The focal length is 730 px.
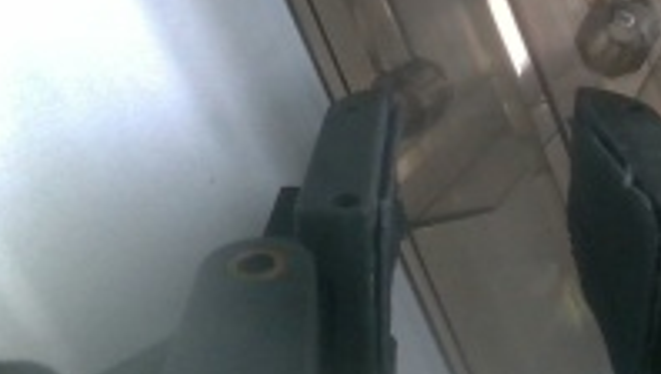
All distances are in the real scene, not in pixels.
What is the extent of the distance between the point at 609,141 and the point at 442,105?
0.133ft

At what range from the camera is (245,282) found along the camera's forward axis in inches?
2.55

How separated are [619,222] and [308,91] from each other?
6.3 cm

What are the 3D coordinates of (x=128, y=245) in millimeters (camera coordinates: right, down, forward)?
(-24, 7, 94)

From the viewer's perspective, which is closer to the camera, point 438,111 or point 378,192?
point 378,192

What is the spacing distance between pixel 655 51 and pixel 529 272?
40 mm

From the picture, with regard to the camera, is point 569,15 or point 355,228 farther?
point 569,15

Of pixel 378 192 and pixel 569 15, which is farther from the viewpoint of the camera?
pixel 569 15

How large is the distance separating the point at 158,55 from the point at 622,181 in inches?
2.51

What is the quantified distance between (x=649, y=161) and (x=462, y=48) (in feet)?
0.143

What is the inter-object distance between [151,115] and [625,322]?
6.4cm

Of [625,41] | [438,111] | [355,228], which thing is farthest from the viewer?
[438,111]

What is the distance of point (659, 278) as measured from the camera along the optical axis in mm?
66

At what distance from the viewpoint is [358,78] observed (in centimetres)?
12.1

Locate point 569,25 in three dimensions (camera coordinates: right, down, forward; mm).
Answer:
(34, -23, 99)

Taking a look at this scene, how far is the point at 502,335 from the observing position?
0.129 metres

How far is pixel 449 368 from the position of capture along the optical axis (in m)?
0.138

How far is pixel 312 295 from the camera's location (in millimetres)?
63

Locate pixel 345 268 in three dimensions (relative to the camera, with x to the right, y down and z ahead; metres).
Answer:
(0.002, 0.008, 0.072)

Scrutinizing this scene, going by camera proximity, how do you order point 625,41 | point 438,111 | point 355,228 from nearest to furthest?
point 355,228
point 625,41
point 438,111

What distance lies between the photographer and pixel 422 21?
111 millimetres

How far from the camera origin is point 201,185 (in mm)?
104

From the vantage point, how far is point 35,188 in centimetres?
8.7
